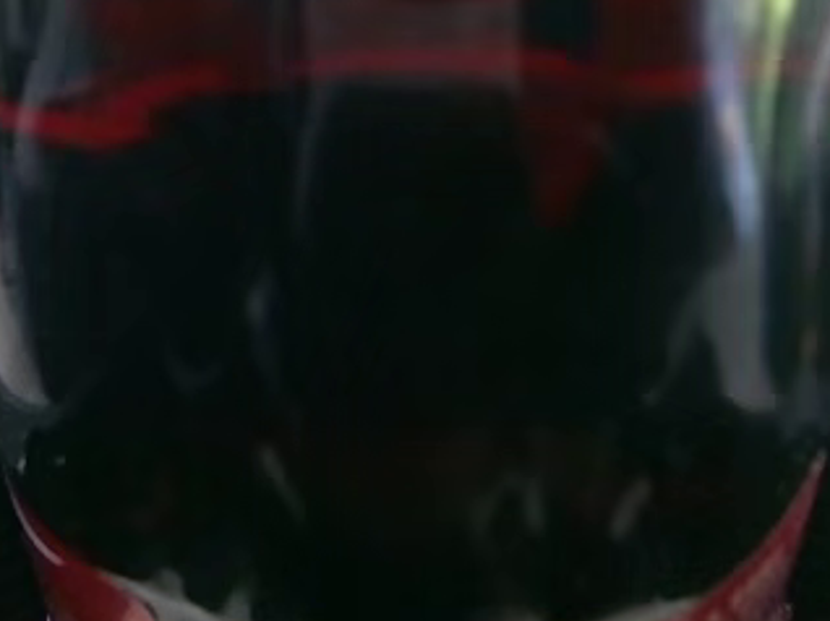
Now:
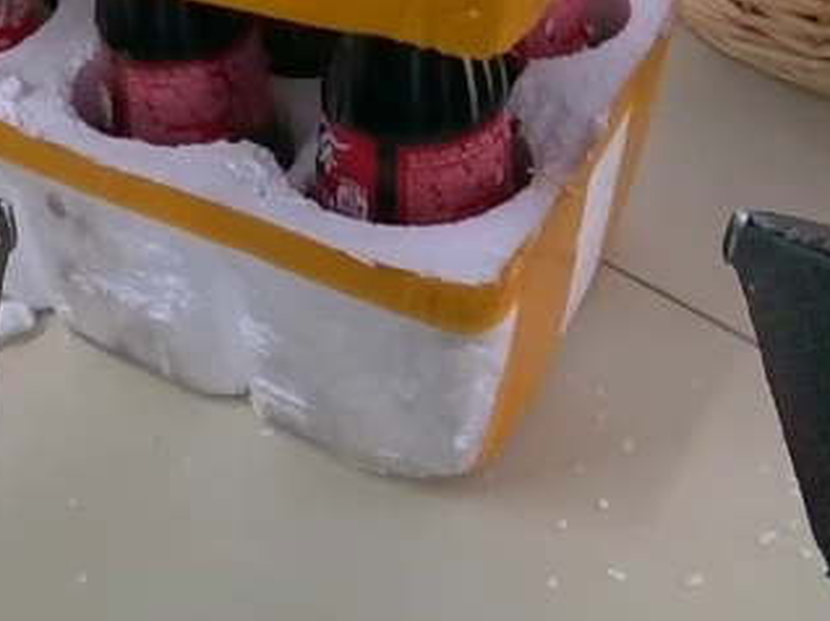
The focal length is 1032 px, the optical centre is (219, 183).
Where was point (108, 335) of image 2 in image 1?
out of view
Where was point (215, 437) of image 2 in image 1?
out of view
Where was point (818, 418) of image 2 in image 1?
on the gripper
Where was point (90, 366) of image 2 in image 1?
out of view
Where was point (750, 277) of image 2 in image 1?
on the gripper
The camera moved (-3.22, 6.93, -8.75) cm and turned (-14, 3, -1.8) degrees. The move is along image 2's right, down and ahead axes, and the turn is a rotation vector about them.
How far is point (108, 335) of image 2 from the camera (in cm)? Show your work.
In image 1: out of view, so can't triangulate
Estimated depth ≈ 33.1 cm
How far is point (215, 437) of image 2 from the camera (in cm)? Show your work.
In image 1: out of view, so can't triangulate
Estimated depth ≈ 32.4 cm
